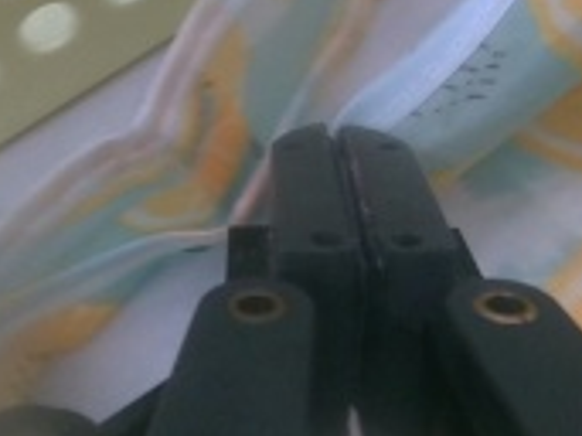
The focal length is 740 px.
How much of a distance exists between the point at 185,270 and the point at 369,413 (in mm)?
49

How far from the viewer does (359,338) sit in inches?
3.14

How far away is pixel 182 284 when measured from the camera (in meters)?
0.119

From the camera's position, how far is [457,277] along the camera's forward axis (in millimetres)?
79

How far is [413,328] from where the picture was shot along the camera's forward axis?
78mm

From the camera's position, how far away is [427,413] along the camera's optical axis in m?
0.078

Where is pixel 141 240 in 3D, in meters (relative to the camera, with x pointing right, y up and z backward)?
(-0.024, -0.003, -0.117)

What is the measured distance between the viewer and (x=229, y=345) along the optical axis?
65 mm

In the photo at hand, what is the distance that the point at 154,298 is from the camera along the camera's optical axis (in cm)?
11.9

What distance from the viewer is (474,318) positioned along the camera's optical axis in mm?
68

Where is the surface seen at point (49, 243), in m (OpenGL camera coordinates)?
(-0.039, -0.004, -0.118)

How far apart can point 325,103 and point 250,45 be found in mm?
17

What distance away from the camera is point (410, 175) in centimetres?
9.2

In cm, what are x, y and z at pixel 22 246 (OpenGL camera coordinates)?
(-4.2, -0.4, -11.6)
